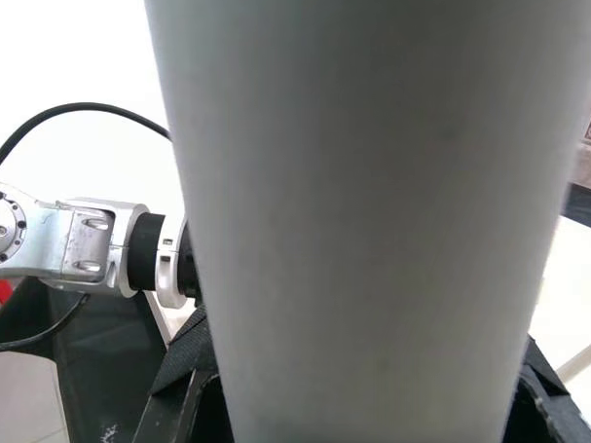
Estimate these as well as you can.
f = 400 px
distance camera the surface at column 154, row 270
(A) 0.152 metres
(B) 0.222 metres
B

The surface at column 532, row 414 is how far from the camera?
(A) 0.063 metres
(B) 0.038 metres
A

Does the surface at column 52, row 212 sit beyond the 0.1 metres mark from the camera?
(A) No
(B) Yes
B

